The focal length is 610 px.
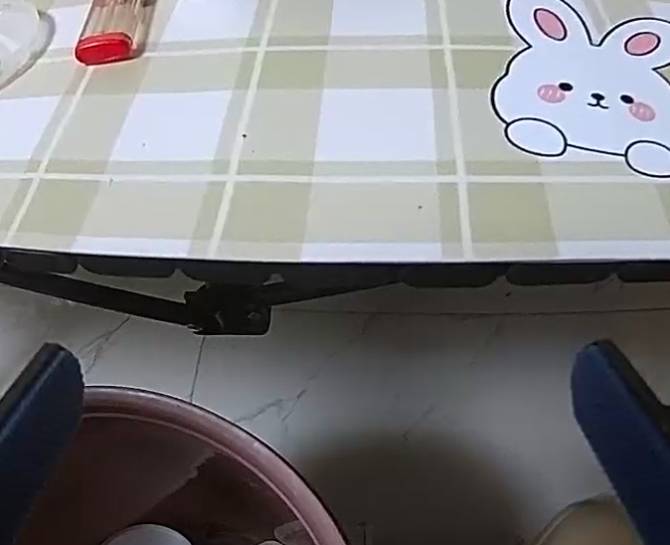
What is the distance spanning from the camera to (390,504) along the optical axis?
0.595 meters

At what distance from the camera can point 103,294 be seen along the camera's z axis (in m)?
0.347

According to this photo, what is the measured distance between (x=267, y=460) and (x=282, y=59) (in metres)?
0.184

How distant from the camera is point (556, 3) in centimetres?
21.6

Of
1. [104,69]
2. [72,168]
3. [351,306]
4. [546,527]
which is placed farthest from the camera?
[351,306]

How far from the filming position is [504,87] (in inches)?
7.45

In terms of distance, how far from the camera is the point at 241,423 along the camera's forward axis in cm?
65.0

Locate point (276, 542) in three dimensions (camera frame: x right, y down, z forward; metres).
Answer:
(-0.047, 0.227, 0.476)

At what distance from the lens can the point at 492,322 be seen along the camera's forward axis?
0.696 m

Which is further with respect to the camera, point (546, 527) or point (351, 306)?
point (351, 306)

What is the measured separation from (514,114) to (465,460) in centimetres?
50.3

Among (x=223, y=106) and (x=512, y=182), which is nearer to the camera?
(x=512, y=182)

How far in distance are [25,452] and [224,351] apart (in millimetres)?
619

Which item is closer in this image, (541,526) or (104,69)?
(104,69)

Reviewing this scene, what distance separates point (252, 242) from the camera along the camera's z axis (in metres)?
0.163

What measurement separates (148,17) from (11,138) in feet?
0.255

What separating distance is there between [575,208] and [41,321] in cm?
72.6

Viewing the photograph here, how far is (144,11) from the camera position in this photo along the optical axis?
22.7 cm

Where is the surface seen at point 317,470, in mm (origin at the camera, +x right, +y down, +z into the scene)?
(-18, 209, 620)

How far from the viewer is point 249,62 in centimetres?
20.5

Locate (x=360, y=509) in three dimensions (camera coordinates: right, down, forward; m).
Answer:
(0.026, 0.244, 0.595)

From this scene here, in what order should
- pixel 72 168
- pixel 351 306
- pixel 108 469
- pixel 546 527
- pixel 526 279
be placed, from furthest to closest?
pixel 351 306 > pixel 546 527 > pixel 108 469 > pixel 72 168 > pixel 526 279

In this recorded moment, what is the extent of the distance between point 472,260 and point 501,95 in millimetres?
66
